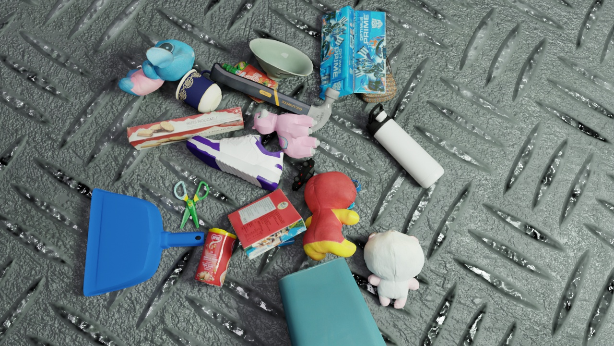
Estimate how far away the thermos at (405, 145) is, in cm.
109.2
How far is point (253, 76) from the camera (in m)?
1.124
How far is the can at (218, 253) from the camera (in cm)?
101.0
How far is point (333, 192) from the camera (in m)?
1.095
